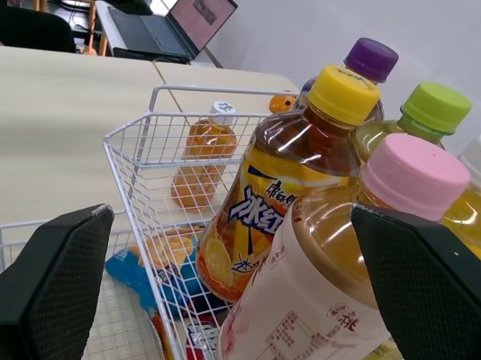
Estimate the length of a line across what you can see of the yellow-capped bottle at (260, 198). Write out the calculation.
Physical size ≈ 14.9 cm
Endpoints: (197, 265), (372, 83)
Size in the image = sqrt((372 - 197)^2 + (265 - 83)^2) = 252 px
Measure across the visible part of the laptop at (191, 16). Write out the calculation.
Physical size ≈ 36.3 cm
Endpoints: (125, 43), (232, 1)
Size in the image = sqrt((232 - 125)^2 + (43 - 1)^2) = 115 px
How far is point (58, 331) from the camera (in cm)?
6.7
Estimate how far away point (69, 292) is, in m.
0.072
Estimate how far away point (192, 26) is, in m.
1.218
